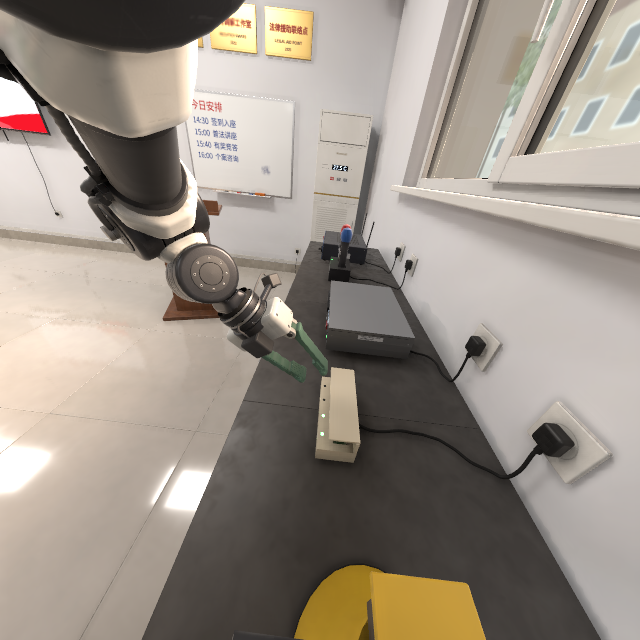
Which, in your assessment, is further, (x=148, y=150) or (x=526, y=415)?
(x=526, y=415)

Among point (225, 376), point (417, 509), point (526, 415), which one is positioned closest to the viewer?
point (417, 509)

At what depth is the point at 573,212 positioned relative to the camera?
32.3cm

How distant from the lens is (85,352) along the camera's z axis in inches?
64.34

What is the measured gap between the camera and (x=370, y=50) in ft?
7.02

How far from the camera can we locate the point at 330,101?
2342 millimetres

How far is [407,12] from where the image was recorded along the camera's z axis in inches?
71.52

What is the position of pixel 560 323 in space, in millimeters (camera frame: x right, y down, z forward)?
(398, 6, 379)

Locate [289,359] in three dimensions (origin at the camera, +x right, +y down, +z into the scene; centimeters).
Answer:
(-8.4, 10.9, 62.9)

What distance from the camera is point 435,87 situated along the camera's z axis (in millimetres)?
1161

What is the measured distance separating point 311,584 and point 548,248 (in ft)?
2.10

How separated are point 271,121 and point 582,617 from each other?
11.170 ft

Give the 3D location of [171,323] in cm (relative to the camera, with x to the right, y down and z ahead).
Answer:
(-131.3, 3.1, 202.2)

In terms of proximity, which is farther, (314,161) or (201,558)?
(314,161)

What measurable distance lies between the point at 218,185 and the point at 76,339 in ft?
7.12

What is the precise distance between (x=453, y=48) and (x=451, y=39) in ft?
0.11

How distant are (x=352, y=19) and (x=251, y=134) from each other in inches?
51.80

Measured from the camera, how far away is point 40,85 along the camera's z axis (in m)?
0.09

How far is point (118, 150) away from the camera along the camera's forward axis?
0.430 ft

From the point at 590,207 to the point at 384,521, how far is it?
2.192 ft

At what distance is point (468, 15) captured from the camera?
100.1cm

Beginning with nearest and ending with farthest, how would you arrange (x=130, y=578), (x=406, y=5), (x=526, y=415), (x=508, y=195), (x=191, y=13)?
(x=191, y=13) < (x=526, y=415) < (x=508, y=195) < (x=130, y=578) < (x=406, y=5)

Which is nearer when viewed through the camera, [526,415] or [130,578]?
[526,415]
